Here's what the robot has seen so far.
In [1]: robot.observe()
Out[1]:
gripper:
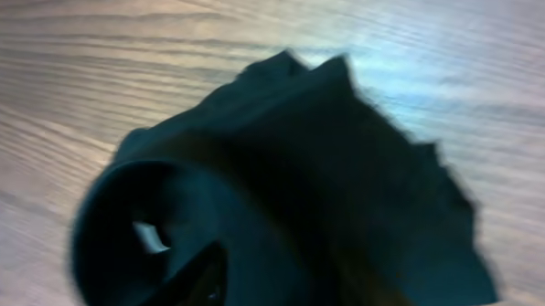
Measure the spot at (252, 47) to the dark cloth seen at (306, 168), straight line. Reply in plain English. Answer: From the spot at (252, 47) to the dark cloth seen at (306, 168) it is 3.7 inches.
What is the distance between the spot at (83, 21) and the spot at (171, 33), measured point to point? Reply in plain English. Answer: distance from the spot at (83, 21) to the spot at (171, 33) is roughly 3.1 inches
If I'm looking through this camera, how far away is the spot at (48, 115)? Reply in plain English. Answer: The spot at (48, 115) sits 9.8 inches from the camera.
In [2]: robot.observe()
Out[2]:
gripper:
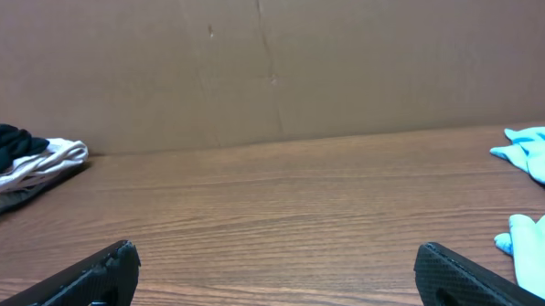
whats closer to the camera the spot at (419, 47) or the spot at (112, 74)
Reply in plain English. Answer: When the spot at (419, 47) and the spot at (112, 74) are compared by distance to the camera, the closer is the spot at (419, 47).
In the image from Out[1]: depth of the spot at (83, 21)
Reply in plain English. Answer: The spot at (83, 21) sits 9.3 inches from the camera.
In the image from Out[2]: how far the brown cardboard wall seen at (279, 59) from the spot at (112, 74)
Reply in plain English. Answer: The spot at (112, 74) lies at a distance from the brown cardboard wall seen at (279, 59) of about 14.6 inches.
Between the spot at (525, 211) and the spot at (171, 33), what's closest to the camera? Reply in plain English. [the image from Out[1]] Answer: The spot at (525, 211) and the spot at (171, 33) differ in depth, and the closer of them is the spot at (525, 211).
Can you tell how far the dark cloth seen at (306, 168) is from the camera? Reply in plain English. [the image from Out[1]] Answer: The dark cloth seen at (306, 168) has a depth from the camera of 7.5 inches.
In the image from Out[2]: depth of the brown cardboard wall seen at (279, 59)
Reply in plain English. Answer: From where the picture was taken, the brown cardboard wall seen at (279, 59) is about 22.6 inches away.
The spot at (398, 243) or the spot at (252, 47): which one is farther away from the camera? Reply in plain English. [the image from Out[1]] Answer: Comparing the spot at (252, 47) and the spot at (398, 243), the more distant object is the spot at (252, 47).
